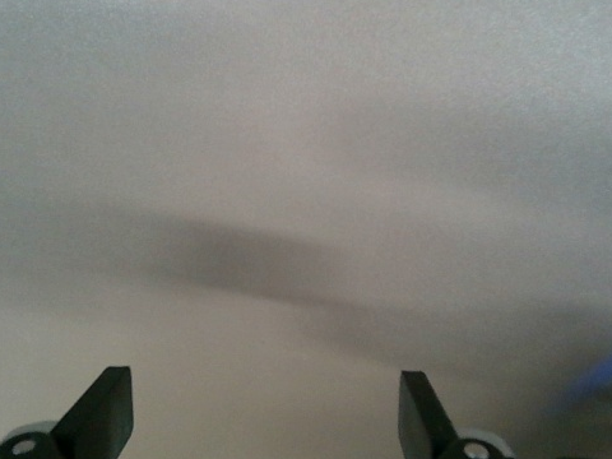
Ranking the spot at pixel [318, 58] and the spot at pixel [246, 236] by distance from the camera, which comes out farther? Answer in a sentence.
Checking the spot at pixel [318, 58] against the spot at pixel [246, 236], the farther from the camera turns out to be the spot at pixel [246, 236].
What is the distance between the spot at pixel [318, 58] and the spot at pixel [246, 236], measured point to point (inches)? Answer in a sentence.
Going straight from the spot at pixel [318, 58] to the spot at pixel [246, 236] covers 3 in.
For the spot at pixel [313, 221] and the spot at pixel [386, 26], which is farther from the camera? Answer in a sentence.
Checking the spot at pixel [313, 221] against the spot at pixel [386, 26], the farther from the camera turns out to be the spot at pixel [313, 221].
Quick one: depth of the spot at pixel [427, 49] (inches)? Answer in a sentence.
The spot at pixel [427, 49] lies at roughly 8 in from the camera.
